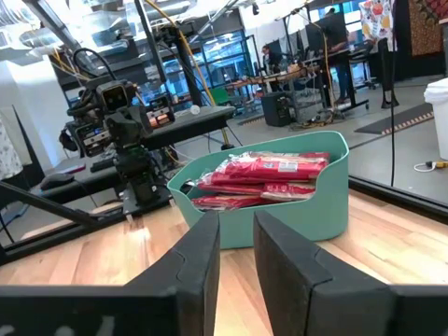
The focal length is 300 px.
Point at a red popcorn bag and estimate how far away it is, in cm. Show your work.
Pixel: (214, 202)
Endpoints: (192, 202), (272, 202)
Span in pixels = 272 − 192 = 80 px
Actual span ≈ 11.9 cm
Depth = focal length × actual span / span in pixels = 300 × 11.9 / 80 = 44.6 cm
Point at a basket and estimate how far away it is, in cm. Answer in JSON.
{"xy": [315, 216], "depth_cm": 40.8}
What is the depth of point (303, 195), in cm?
42.5
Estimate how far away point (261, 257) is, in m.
0.097
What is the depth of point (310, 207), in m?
0.403
